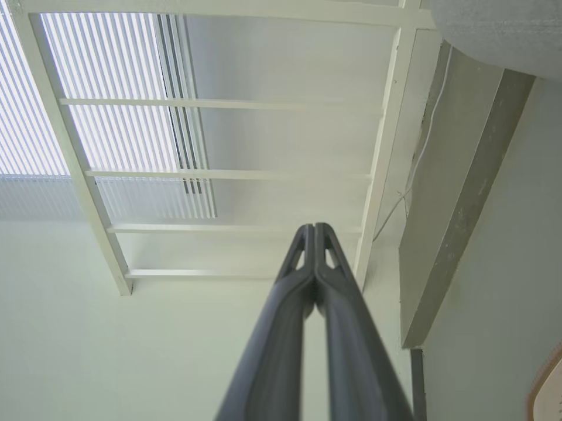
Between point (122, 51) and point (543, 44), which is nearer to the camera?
point (543, 44)

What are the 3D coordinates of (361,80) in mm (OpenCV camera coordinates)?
(259, -416, 889)

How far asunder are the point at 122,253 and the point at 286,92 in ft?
2.581

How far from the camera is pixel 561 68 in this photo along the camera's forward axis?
18.3 centimetres

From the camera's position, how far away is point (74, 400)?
94.7 cm

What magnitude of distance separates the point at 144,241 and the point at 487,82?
1.154 metres

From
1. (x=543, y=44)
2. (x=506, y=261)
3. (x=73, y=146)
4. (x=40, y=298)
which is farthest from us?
(x=40, y=298)

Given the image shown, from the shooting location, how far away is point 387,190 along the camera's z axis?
3.432ft

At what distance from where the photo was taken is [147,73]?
784mm

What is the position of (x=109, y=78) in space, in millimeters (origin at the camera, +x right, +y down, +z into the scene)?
(-458, -355, 787)

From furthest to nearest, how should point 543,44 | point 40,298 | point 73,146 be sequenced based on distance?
point 40,298
point 73,146
point 543,44

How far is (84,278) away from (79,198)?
1.210 feet

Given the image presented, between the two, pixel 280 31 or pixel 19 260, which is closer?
pixel 280 31

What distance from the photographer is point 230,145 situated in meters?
1.027

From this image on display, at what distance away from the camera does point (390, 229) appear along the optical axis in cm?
107.3

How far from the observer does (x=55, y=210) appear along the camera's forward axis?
3.930 feet

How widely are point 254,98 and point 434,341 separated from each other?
3.312ft

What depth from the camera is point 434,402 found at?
2.946ft

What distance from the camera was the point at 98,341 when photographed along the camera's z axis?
39.73 inches

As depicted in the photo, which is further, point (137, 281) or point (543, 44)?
point (137, 281)

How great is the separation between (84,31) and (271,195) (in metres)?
0.716

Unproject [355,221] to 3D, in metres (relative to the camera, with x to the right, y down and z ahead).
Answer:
(0.304, 0.047, 1.132)

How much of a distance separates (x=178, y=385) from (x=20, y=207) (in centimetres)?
95.6
